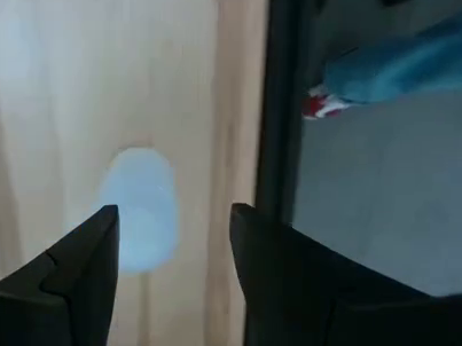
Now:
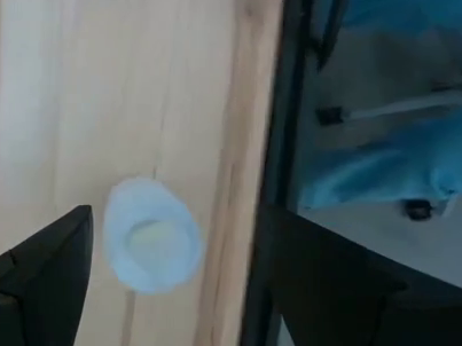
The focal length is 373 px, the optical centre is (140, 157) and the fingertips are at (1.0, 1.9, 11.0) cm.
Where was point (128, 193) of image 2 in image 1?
[126, 166]
